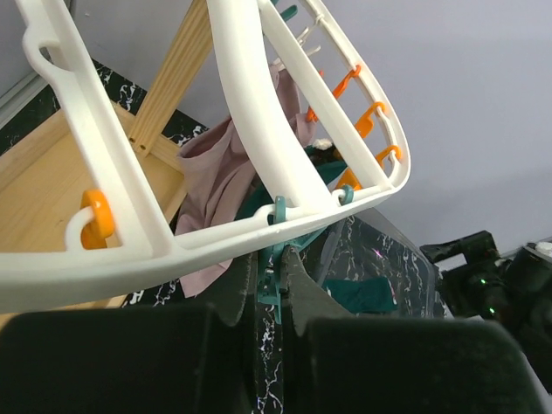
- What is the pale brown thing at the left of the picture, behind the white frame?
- It looks like a shallow wooden tray or box.
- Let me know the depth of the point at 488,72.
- 581 millimeters.
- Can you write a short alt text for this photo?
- A robot's gripper reaches up to a white plastic drying rack with colourful clips, above a dark marbled surface.
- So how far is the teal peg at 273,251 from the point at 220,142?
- 364 millimeters.
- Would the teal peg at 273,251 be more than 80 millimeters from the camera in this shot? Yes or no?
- Yes.
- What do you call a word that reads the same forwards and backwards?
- A palindrome
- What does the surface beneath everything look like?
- It is a dark, nearly black surface with white marble-like veins.
